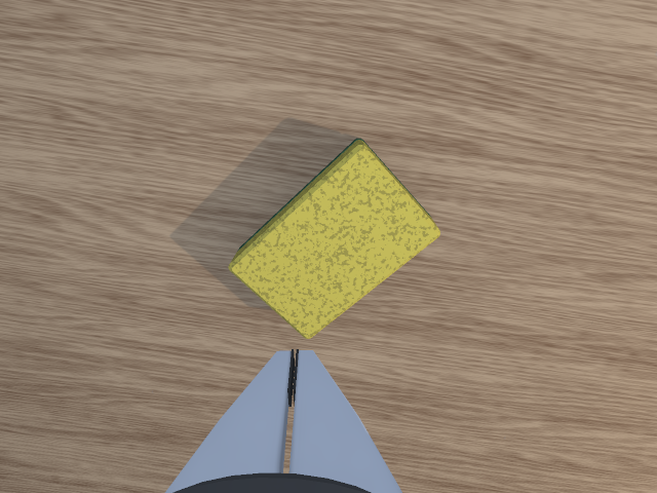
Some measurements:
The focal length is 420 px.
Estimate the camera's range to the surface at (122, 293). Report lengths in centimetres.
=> around 24.1 centimeters
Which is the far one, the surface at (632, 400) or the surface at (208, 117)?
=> the surface at (632, 400)
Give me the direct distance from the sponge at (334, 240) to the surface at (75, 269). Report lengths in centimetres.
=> around 15.2 centimeters
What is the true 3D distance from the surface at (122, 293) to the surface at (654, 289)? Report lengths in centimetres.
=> around 29.9 centimeters
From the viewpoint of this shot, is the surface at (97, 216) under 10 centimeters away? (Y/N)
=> N
